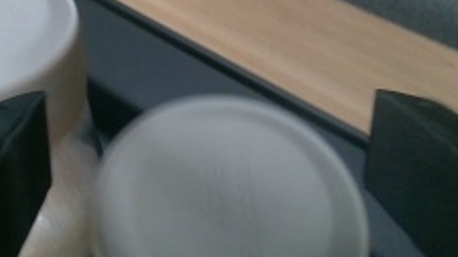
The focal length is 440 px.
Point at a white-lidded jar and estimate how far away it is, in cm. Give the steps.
Pixel: (234, 231)
Edge pixels: (94, 211), (363, 211)
Span in the image = 363 - 94 = 269 px
True span ≈ 5.3 cm
Depth = focal length · true span / span in the image = 440 · 5.3 / 269 = 8.7 cm
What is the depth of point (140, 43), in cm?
30.2
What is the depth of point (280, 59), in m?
0.308
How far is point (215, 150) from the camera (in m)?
0.094
